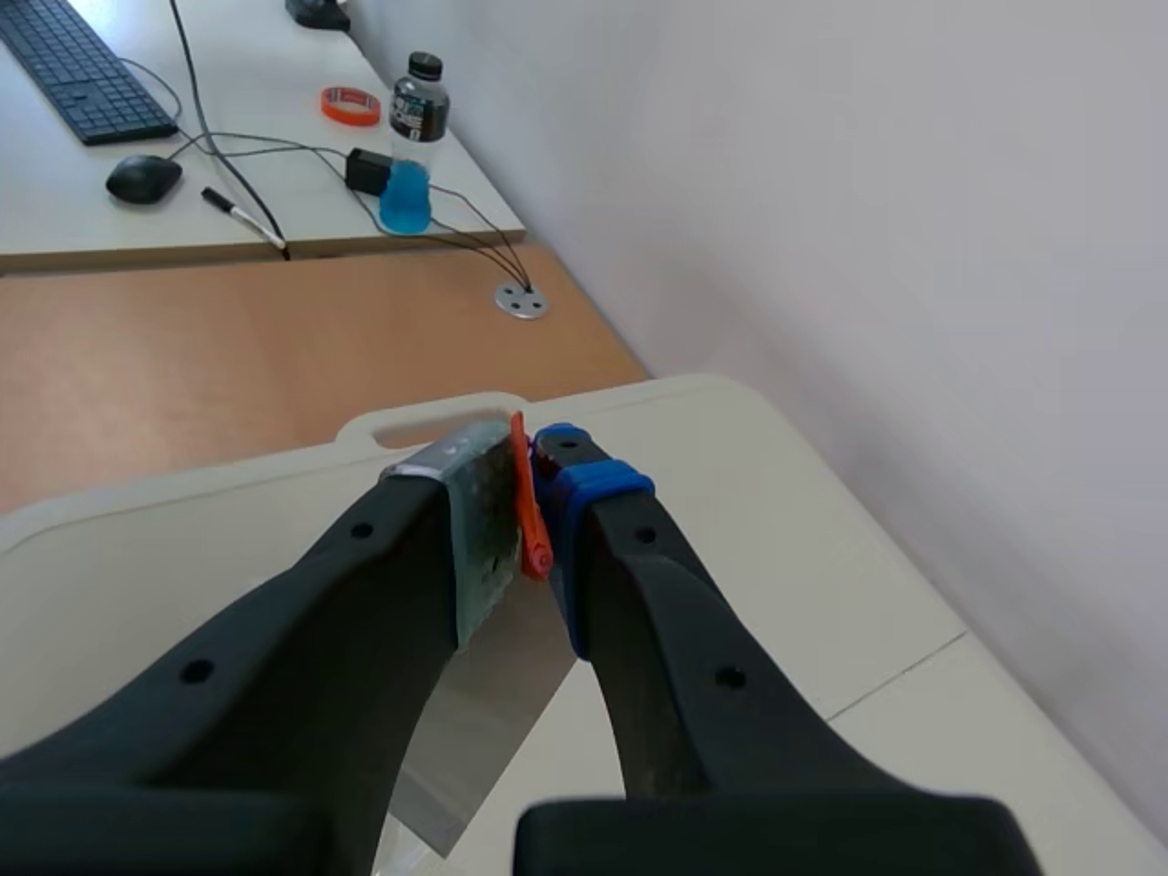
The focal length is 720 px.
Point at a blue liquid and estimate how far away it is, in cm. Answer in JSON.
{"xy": [407, 192], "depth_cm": 94.5}
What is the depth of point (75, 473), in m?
0.608
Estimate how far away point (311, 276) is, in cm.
86.3
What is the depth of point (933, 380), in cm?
61.9
